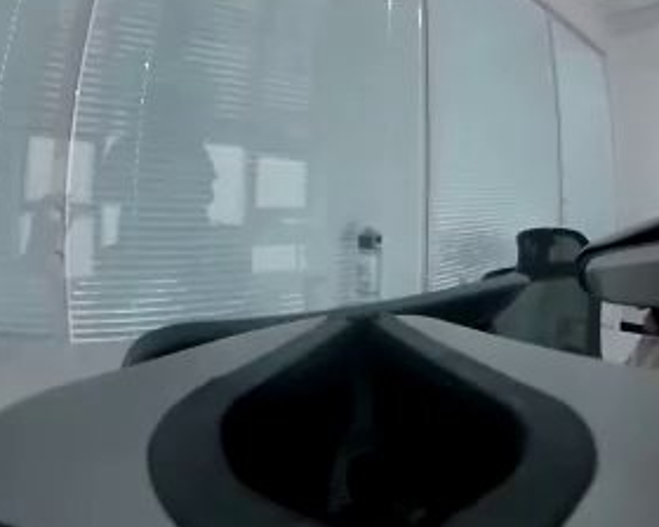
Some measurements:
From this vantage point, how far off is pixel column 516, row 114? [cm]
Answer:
141.1
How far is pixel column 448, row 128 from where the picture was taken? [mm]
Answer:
1185
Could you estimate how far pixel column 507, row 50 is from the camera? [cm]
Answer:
131.8
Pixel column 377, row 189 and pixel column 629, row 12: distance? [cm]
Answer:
310.5
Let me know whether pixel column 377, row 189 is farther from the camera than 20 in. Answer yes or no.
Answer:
yes
